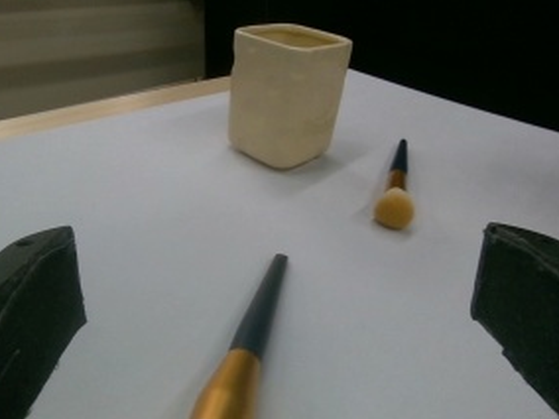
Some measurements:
**teleop here, will the cup fit between the pads at 20 cm open? (Y/N)**
Y

**Along its longest axis, how long is the cup? (in centimeters) Number only.**
13.6

**Which of the cup and the gold ferrule at (227, 402) is at the greater distance from the camera?**
cup

